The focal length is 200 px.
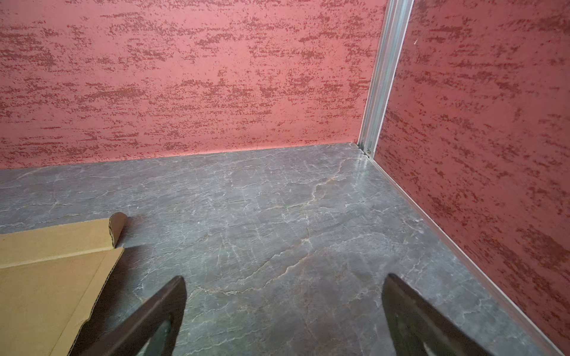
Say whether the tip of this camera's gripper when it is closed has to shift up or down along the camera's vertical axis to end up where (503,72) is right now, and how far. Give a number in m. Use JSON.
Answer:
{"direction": "up", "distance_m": 0.163}

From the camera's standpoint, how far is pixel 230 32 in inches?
14.26

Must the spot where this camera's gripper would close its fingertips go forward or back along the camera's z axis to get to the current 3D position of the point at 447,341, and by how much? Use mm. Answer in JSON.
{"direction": "back", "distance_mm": 35}

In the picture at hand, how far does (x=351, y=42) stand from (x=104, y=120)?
0.526 metres

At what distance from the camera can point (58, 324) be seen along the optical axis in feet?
0.618

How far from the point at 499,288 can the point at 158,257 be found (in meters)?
0.439

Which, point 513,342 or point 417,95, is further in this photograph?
point 417,95

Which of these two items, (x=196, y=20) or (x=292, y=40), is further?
(x=292, y=40)

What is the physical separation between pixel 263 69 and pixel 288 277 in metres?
0.356

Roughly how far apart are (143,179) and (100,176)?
0.091 meters

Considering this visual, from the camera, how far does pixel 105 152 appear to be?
1.467ft

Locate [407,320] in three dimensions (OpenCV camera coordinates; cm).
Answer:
(4.8, 5.3, 7.7)

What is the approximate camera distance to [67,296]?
20.9 centimetres

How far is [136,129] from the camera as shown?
429 millimetres

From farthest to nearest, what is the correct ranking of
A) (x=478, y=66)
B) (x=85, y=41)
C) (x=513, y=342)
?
(x=85, y=41)
(x=478, y=66)
(x=513, y=342)

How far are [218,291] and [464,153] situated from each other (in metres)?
0.371

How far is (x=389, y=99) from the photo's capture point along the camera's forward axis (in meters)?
0.439

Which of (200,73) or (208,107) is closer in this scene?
(200,73)

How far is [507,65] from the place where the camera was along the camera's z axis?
0.233 meters

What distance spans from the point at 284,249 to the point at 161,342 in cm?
18.3

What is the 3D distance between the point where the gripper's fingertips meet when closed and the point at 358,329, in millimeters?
143

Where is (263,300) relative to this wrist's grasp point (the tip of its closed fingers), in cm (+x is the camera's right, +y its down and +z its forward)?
(-1.8, 7.3, 11.1)

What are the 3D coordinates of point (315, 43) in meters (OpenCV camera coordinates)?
(0.066, -0.239, 0.393)

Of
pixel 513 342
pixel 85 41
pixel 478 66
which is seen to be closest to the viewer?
pixel 513 342

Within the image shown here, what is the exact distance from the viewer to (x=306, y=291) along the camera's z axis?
21.2cm

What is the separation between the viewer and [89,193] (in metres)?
0.343

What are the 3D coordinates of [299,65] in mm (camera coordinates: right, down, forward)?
(37, -206, 410)
